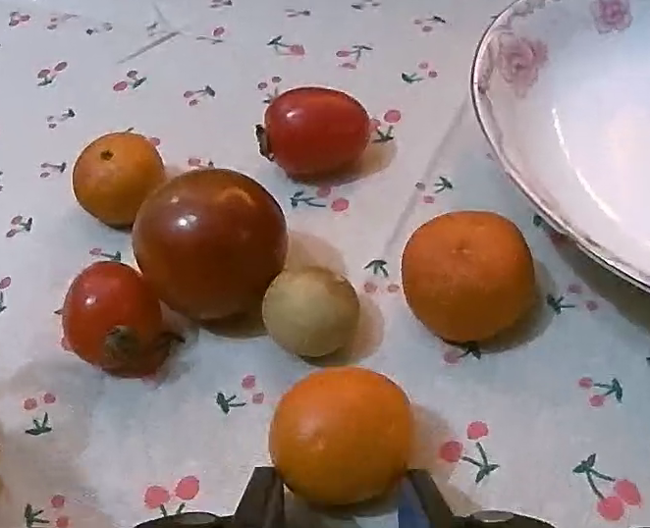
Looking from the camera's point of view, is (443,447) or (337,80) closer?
(443,447)

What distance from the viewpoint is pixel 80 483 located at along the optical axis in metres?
0.173

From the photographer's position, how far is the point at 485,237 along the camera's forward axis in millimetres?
178

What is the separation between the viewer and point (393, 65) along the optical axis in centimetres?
27.7

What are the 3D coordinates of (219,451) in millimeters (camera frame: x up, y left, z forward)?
(-47, 27, 177)

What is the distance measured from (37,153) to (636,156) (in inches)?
8.52

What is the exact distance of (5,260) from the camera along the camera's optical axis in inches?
8.97

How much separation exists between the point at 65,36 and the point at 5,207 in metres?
0.115

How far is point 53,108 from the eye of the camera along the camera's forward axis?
28.2 centimetres

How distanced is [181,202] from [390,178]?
7.8cm

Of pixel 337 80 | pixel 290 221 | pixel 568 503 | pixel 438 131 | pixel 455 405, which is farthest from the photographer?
pixel 337 80

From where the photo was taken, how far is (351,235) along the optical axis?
0.221 m

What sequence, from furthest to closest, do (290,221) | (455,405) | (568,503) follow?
(290,221), (455,405), (568,503)

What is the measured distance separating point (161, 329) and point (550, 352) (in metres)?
0.104

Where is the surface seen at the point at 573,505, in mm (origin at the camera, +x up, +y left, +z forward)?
(-56, -58, 156)

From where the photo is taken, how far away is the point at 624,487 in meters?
0.157

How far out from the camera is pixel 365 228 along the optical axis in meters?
0.222

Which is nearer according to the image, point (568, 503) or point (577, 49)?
point (568, 503)

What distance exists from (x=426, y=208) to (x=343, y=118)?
39mm

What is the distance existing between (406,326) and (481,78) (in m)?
0.080

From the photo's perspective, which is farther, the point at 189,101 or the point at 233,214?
the point at 189,101

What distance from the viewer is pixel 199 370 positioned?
19.4cm

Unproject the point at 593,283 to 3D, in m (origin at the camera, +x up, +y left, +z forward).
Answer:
(-0.005, -0.076, 0.198)
